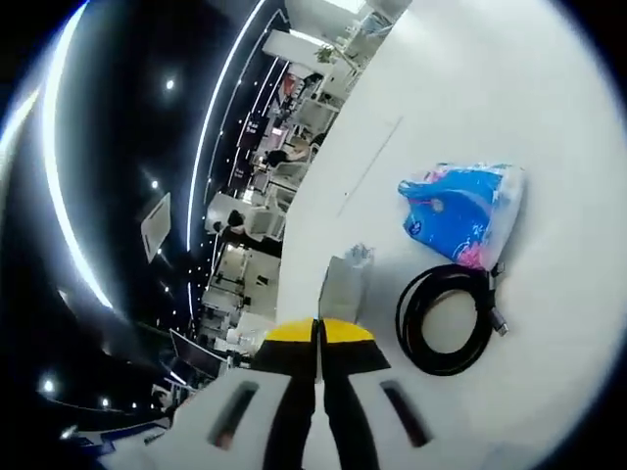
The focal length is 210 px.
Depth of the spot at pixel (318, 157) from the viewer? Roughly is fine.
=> Looks like 0.93 m.
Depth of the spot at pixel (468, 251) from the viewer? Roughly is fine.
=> Somewhere near 0.14 m.
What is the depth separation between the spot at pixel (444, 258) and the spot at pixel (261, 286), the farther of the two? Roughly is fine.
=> About 5.30 m further away.
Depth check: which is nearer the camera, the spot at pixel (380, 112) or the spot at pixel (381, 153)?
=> That would be the spot at pixel (381, 153).
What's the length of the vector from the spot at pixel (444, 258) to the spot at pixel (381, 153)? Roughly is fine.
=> I'd say 0.28 m.
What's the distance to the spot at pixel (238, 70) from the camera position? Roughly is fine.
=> 3.57 m.
